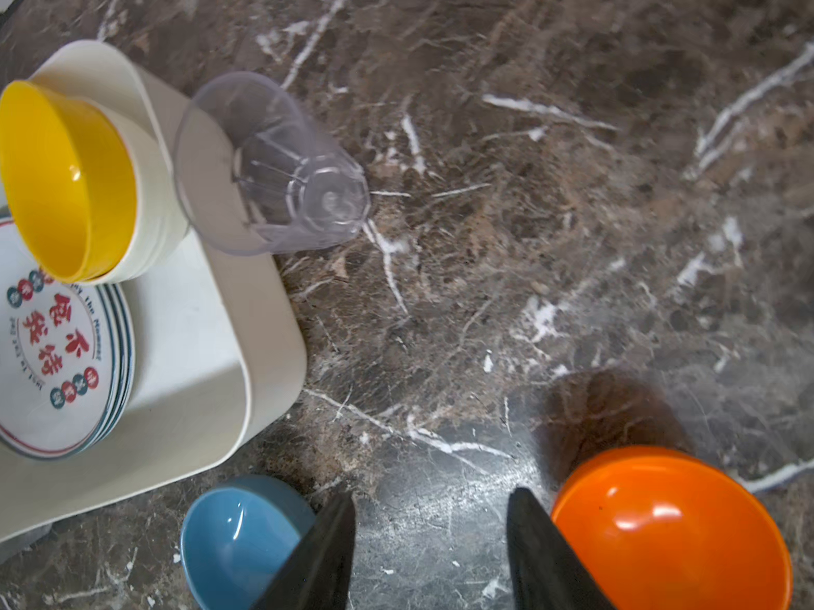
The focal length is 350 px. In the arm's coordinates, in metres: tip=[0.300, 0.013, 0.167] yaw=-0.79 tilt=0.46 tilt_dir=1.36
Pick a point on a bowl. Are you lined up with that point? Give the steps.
Bowl: at (677, 542)
Going straight down, the gripper lands at: (487, 364)
Gap right in the image ~ 0.114 m
Gap up in the image ~ -0.087 m
Image right, in the arm's axes = (cos(yaw), sin(yaw)) = (cos(-0.79), sin(-0.79)) = (0.704, -0.710)
Image up, in the arm's axes = (-sin(yaw), cos(yaw)) = (0.710, 0.704)
Move = gap right * image right + gap up * image up = 0.114 * (0.704, -0.710) + (-0.087) * (0.710, 0.704) = (0.018, -0.142) m
Goal = tip + move = (0.300, 0.013) + (0.018, -0.142) = (0.318, -0.129) m
Length of the move = sqrt(0.018**2 + (-0.142)**2) = 0.143 m
Lined up (within 0.02 m)? 0.143 >= 0.02, so no
